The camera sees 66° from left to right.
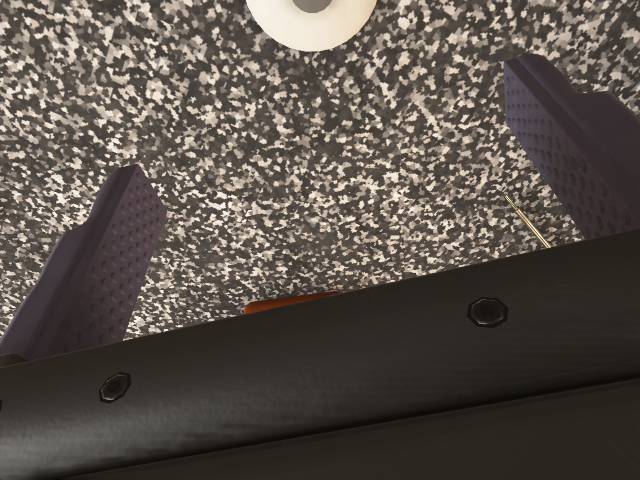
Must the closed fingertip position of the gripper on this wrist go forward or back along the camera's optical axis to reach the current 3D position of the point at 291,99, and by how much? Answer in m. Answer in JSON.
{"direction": "forward", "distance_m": 0.228}

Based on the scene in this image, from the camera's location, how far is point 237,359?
65 millimetres

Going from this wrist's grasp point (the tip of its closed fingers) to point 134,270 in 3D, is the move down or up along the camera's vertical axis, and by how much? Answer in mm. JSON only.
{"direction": "down", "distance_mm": 38}

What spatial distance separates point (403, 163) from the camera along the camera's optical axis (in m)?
0.418

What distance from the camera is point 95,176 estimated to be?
0.417 meters

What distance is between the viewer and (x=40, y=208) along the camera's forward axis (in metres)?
0.437

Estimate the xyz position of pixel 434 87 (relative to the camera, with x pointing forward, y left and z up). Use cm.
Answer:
(37.5, -8.8, 11.7)

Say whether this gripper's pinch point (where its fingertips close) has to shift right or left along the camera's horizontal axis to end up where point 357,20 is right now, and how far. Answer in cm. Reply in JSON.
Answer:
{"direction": "right", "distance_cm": 2.5}

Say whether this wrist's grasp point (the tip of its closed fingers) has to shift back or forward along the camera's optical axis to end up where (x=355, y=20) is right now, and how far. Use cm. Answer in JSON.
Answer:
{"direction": "forward", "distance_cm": 17.6}

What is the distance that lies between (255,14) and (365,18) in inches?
2.91

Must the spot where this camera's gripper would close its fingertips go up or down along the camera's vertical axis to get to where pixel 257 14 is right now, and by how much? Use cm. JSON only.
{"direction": "up", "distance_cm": 12.0}

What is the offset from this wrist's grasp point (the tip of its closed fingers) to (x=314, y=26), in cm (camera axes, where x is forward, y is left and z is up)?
(17.6, 0.3, 11.3)

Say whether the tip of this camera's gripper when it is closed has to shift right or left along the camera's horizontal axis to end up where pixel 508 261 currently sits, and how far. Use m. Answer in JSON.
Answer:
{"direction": "right", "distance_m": 0.025}

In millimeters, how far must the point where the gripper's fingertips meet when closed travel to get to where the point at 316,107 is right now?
244

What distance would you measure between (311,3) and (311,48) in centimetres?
3.8

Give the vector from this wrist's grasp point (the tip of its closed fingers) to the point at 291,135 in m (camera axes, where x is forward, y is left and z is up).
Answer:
(0.248, 0.023, 0.055)

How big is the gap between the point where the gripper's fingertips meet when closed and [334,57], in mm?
233

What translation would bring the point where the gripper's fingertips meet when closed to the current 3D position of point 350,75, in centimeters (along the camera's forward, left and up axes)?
(21.7, -2.3, 9.4)

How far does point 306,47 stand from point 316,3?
0.037 metres

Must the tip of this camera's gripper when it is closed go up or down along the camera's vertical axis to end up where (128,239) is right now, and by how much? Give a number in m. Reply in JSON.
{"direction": "down", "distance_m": 0.030}
